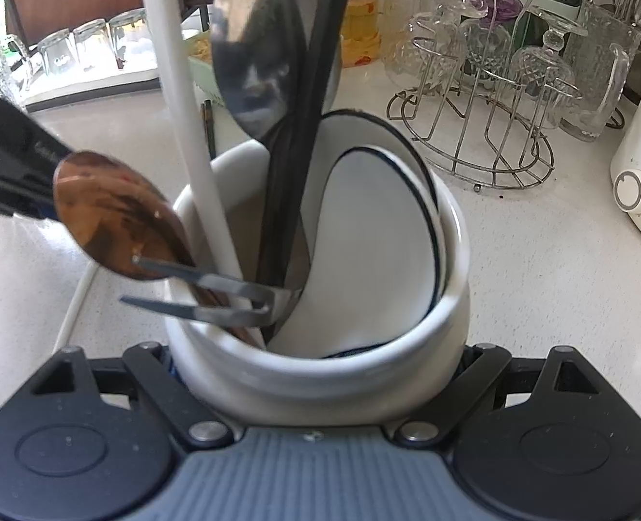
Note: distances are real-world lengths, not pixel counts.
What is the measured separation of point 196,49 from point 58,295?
0.266 m

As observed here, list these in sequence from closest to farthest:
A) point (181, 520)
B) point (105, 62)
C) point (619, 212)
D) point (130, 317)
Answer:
point (181, 520) < point (130, 317) < point (619, 212) < point (105, 62)

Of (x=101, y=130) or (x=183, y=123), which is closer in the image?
(x=183, y=123)

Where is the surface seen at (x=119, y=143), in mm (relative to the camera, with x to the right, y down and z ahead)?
(-194, -111, 293)

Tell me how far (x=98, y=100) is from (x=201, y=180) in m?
0.419

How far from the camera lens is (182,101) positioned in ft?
0.211

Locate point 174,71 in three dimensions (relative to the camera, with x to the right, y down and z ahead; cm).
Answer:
(-3.0, -3.8, 6.1)

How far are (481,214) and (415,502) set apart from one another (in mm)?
241

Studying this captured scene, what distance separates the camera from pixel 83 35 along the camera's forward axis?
1.039 ft

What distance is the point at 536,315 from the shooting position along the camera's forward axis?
197 mm

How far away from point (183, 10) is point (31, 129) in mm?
345

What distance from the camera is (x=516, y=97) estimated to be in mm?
293

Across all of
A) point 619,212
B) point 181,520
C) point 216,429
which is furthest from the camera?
point 619,212

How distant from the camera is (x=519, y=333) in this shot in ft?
0.624

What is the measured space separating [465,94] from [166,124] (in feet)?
1.046

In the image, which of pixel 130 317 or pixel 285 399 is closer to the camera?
pixel 285 399

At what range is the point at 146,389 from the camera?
6.5cm

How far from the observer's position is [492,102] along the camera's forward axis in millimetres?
329

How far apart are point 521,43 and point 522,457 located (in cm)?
35.9

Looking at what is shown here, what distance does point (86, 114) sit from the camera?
0.333 m

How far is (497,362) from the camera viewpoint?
0.078m

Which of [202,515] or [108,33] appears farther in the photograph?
[108,33]

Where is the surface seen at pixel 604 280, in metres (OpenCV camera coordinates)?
(0.218, 0.019, 0.211)
